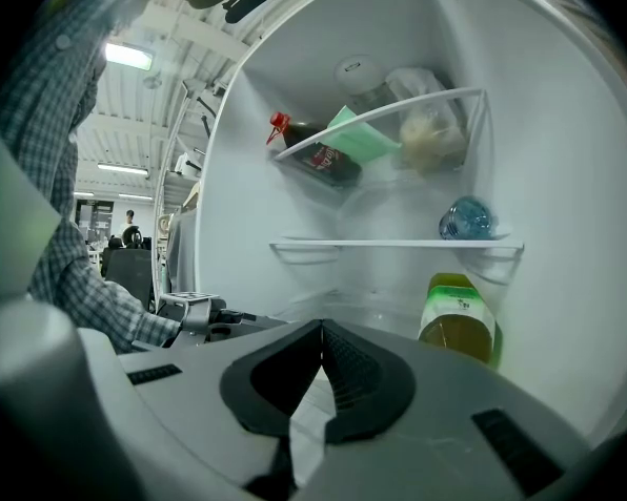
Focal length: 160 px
### Could you work out the distance between the dark sauce bottle seen at (317, 154) and the point at (308, 175), in centimetres?
9.4 cm

### I need to know which is nearer the camera, the dark sauce bottle seen at (317, 154) or the point at (306, 291).
the dark sauce bottle seen at (317, 154)

### How far do you reckon the point at (270, 137) is from the point at (430, 308), in centimetres?
40.4 cm

### Let me know whether the point at (406, 317) is farther from the camera than 30 cm. Yes or no?
yes

### Is the distance from the camera to the point at (253, 274) smaller than the distance from the camera to the point at (181, 175)? Yes or no?
yes

### How far back from the lens is the point at (430, 308), in centimetres?
16.0 cm

### nearer the camera? the point at (270, 137) or the point at (308, 175)
the point at (270, 137)

